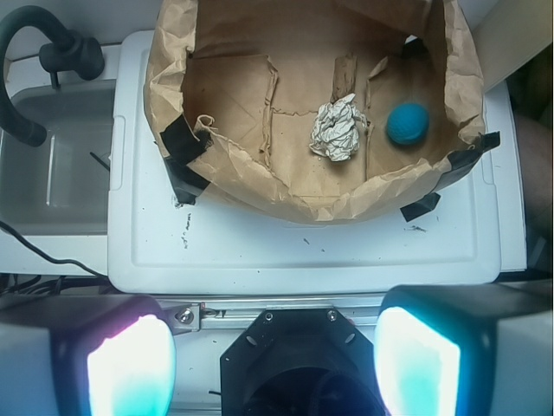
What's the depth of the spot at [361, 227] in this frame?
A) 5.9 centimetres
B) 10.0 centimetres
C) 29.0 centimetres
D) 17.1 centimetres
C

Depth of the bag at [260, 173] from the viewer?
A) 17.9 centimetres
B) 60.6 centimetres
C) 32.9 centimetres
A

Guess how far the ball at [408, 122] is from the lens.
A) 26.8 centimetres
B) 12.6 centimetres
A

